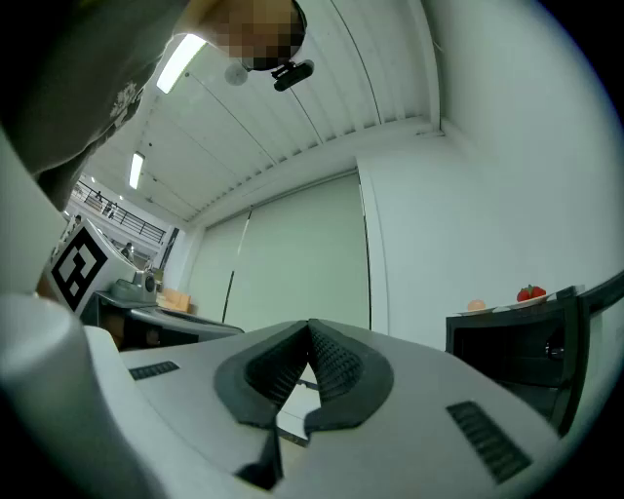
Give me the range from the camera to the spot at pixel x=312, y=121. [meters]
Around 1.469 meters
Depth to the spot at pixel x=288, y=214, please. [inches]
Around 75.1 inches
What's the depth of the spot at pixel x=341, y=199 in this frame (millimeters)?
Around 1587 millimeters
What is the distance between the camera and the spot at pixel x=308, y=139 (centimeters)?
Around 168.3 centimeters
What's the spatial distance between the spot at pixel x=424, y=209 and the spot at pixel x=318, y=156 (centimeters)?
Around 131.9 centimeters
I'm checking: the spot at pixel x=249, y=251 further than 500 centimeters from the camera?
No
